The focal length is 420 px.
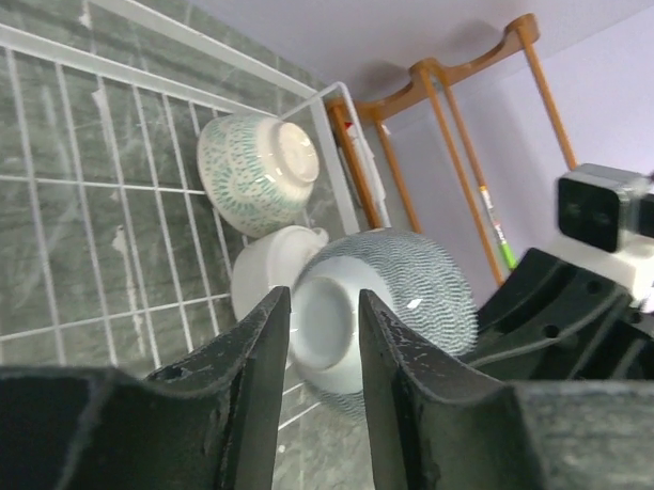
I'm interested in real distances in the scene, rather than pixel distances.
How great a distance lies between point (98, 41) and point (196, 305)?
0.239m

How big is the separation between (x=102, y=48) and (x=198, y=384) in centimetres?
38.1

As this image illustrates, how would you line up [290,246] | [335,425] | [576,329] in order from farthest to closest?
[335,425] → [290,246] → [576,329]

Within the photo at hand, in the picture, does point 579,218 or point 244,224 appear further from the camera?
point 244,224

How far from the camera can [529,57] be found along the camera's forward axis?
57.0 cm

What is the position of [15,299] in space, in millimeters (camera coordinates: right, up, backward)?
(-184, -32, -245)

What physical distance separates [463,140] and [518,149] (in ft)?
0.396

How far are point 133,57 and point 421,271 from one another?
334mm

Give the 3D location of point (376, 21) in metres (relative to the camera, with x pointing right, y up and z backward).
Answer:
(0.068, 0.303, -0.565)

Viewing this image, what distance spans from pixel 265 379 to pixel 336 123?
1.927ft

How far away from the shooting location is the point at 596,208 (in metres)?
0.223

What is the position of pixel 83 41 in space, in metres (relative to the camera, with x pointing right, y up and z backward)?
(-0.199, 0.167, -0.339)

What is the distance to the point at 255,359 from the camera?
84 mm

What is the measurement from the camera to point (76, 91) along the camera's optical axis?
319 mm

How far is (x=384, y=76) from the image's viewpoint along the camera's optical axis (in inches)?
27.84

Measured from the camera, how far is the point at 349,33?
22.80 inches

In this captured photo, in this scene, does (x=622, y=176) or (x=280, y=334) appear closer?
(x=280, y=334)

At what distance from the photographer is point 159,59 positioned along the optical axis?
1.318 ft

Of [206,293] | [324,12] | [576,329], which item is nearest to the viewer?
[576,329]

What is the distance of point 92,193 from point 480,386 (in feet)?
1.029

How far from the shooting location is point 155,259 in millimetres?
331

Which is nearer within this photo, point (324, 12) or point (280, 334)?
point (280, 334)

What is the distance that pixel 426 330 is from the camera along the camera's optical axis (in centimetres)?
19.5
